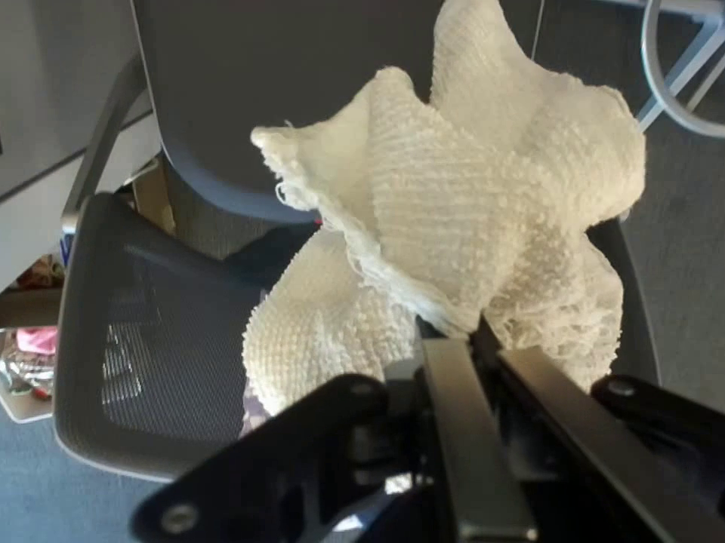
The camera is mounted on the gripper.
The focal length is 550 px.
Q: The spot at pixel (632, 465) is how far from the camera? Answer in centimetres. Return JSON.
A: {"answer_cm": 9}
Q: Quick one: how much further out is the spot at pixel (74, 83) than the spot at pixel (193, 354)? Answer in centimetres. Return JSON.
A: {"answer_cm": 41}
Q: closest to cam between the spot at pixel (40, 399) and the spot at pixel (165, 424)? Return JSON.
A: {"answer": "spot at pixel (165, 424)"}
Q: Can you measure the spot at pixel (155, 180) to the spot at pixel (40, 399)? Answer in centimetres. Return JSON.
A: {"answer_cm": 74}
